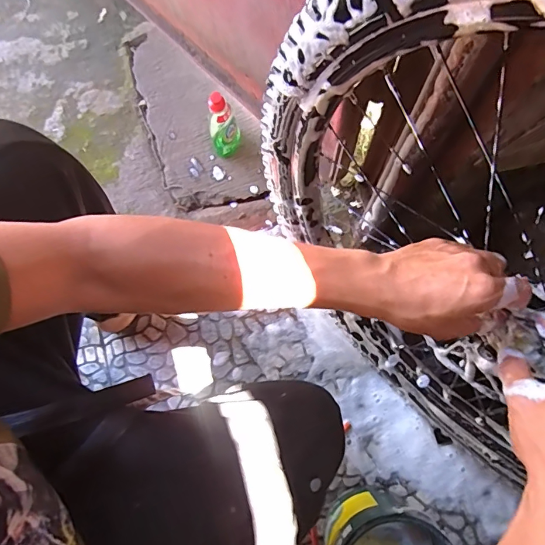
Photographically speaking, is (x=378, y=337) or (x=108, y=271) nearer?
(x=108, y=271)

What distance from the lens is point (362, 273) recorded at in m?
0.357

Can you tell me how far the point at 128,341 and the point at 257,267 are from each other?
535 millimetres

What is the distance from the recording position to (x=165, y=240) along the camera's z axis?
325mm

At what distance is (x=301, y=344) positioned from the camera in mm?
809

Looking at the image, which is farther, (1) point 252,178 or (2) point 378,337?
(1) point 252,178

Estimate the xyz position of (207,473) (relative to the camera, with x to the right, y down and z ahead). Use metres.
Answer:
(-0.068, 0.210, 0.452)

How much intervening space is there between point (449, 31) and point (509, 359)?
0.888ft

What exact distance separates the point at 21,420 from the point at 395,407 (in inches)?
23.61

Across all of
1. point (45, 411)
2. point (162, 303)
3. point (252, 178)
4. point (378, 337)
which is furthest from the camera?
point (252, 178)

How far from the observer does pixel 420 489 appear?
75.5cm

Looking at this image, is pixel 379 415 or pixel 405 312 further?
pixel 379 415

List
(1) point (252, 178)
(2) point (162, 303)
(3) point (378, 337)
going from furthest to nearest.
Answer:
(1) point (252, 178) > (3) point (378, 337) > (2) point (162, 303)

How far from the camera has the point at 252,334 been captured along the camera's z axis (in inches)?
31.81

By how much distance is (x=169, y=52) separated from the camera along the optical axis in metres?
0.945

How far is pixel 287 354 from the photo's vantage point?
31.68 inches

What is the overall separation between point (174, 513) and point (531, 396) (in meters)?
0.353

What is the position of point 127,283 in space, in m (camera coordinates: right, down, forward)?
(-0.108, 0.008, 0.324)

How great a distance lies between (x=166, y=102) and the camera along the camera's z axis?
0.941 m

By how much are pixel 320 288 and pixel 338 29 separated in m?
0.206

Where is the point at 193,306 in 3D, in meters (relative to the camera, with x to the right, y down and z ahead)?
(-0.064, 0.027, 0.350)

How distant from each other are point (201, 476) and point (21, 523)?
0.191 meters

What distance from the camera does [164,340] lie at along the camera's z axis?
0.807 meters
